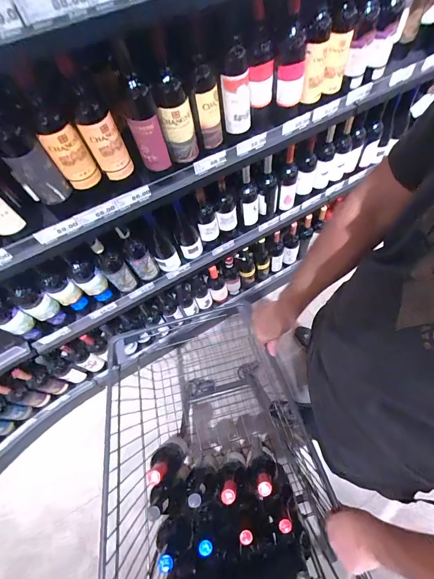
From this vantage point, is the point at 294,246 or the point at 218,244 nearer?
the point at 218,244

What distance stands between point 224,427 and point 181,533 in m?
0.621

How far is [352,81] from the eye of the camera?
0.807 metres

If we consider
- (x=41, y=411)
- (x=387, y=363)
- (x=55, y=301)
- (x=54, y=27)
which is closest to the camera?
(x=387, y=363)

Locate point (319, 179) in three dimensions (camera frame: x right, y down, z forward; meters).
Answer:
(0.388, -0.394, 1.078)

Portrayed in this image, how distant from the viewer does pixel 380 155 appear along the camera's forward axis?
111.8cm

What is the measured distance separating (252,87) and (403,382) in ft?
2.391

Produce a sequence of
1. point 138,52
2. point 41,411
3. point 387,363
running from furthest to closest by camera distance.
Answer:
1. point 41,411
2. point 138,52
3. point 387,363

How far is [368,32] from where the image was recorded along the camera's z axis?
0.723 m

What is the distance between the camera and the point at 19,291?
2.832ft

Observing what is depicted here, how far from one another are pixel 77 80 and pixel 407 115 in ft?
3.542

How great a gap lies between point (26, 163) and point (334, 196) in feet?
3.257

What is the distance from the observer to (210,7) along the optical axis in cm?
53.5

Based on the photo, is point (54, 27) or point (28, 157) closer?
point (54, 27)

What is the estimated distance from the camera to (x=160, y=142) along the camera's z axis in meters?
0.702

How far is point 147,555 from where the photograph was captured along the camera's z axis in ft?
2.119

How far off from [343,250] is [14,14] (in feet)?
1.813

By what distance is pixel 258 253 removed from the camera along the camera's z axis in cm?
122.8

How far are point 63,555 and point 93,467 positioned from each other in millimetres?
301

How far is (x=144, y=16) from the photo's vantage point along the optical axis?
510 mm

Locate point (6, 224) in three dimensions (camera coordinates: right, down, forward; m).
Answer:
(-0.424, -0.127, 0.696)

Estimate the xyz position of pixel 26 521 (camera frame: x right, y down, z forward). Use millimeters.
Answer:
(-735, 931, 1240)

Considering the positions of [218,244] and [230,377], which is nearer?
[218,244]
